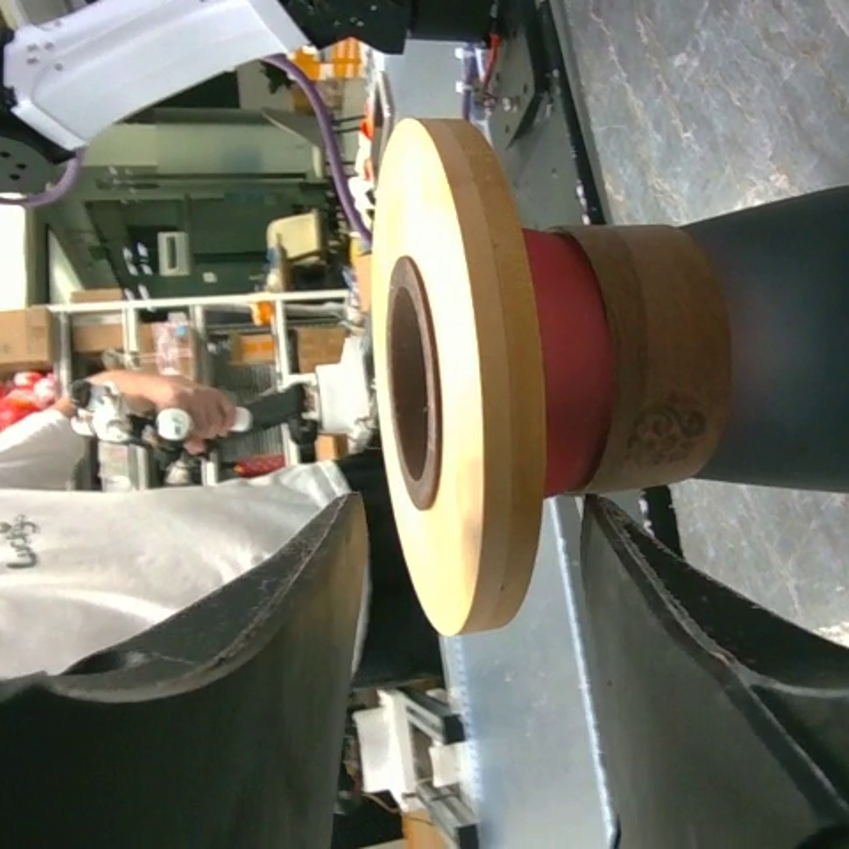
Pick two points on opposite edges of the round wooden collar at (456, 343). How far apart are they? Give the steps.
True size: about 10.0 cm
Edge pixels: (438, 121), (481, 629)
Apparent size = sqrt((481 - 438)^2 + (629 - 121)^2) = 510 px
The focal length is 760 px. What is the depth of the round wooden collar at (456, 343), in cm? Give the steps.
Distance from the camera = focal length * true size / apparent size = 760 * 10.0 / 510 = 14.9 cm
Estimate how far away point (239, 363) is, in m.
3.896
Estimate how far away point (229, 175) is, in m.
5.328
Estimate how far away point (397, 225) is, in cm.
17.7
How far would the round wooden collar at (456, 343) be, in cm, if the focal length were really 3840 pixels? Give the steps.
Distance from the camera = focal length * true size / apparent size = 3840 * 10.0 / 510 = 75.3 cm
